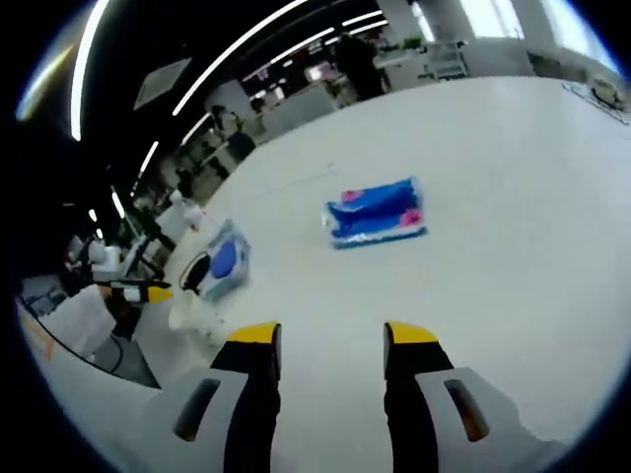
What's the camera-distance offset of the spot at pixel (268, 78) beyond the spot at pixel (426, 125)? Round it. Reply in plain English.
Roughly 243 cm.
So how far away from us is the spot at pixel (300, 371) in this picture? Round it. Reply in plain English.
Maybe 19 cm.
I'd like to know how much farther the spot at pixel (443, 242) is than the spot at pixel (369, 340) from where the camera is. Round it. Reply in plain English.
The spot at pixel (443, 242) sits 3 cm further back.
